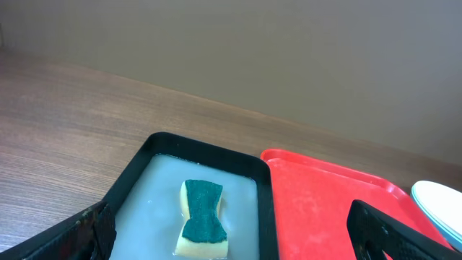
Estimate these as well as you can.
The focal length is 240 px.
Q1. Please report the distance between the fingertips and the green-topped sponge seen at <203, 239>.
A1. about 0.162 metres

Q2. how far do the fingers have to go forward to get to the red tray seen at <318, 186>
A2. about 0.258 metres

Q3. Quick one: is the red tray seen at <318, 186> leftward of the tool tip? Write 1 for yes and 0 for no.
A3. 0

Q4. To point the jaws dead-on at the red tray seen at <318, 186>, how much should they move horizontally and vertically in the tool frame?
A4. 0.155 metres to the right, 0.199 metres down

